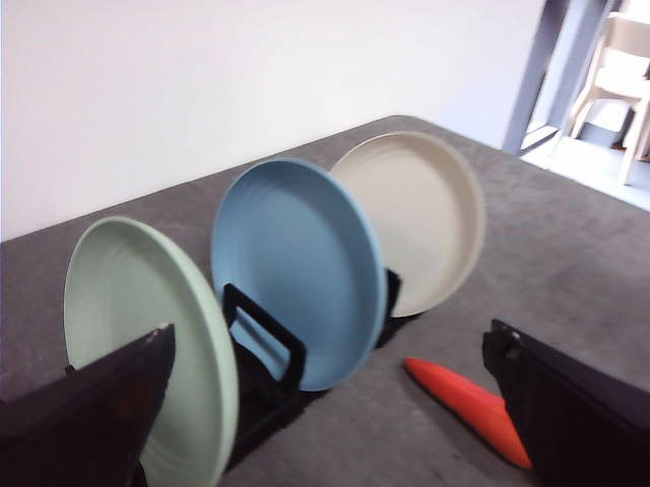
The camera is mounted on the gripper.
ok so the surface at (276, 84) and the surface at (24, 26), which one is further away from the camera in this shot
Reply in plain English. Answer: The surface at (276, 84).
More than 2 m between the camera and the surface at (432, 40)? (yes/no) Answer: No.
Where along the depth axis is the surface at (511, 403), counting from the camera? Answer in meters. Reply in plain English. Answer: Roughly 0.119 m.
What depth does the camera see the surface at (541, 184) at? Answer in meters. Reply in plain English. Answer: About 0.829 m.
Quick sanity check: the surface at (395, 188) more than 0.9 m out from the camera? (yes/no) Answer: No.
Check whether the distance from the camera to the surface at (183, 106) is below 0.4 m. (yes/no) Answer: No.
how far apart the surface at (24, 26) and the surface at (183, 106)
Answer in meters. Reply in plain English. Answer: Roughly 0.213 m.
